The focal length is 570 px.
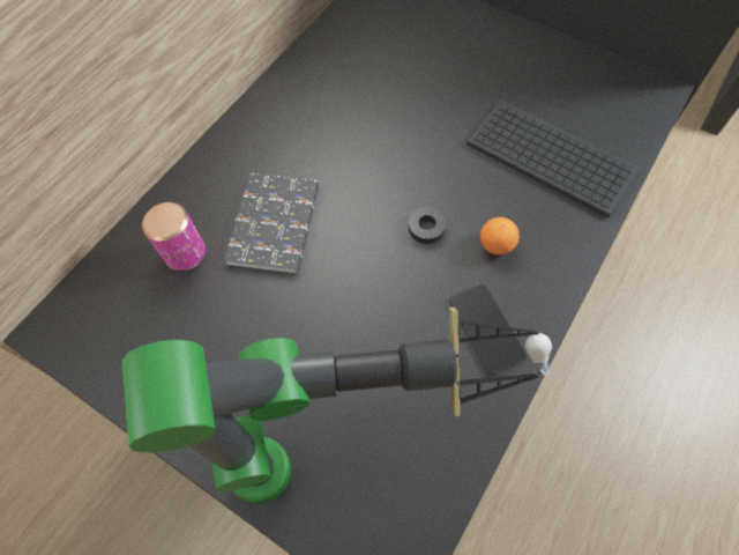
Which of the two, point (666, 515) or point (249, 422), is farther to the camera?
point (666, 515)

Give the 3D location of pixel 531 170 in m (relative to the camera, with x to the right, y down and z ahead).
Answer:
(0.305, -0.201, 1.074)

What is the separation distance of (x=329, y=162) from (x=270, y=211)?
0.161 m

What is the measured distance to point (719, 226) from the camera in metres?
1.777

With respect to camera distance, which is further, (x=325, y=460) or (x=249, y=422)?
(x=325, y=460)

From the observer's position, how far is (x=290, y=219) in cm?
103.4

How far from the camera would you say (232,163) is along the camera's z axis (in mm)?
1116

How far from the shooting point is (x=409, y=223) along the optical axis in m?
1.021

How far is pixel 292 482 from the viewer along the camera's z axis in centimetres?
84.4

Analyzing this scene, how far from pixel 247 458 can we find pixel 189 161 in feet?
2.172

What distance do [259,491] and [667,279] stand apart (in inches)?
55.29

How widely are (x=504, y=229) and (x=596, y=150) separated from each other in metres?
0.291

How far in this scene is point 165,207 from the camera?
940 millimetres

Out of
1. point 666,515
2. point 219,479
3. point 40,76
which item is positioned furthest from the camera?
point 666,515

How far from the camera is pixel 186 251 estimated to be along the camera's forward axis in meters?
0.964

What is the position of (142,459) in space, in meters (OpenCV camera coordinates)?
(-0.595, 0.477, 1.497)

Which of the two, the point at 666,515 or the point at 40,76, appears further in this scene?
the point at 666,515

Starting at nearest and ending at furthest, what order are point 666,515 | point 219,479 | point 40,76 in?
point 219,479 < point 40,76 < point 666,515

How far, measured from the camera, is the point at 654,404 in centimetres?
153.1

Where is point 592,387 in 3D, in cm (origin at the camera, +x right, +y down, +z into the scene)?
(60.8, 30.0, 155.5)

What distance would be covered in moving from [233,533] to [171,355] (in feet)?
3.648

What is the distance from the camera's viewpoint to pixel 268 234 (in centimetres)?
102.0

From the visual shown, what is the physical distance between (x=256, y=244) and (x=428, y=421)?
0.424m
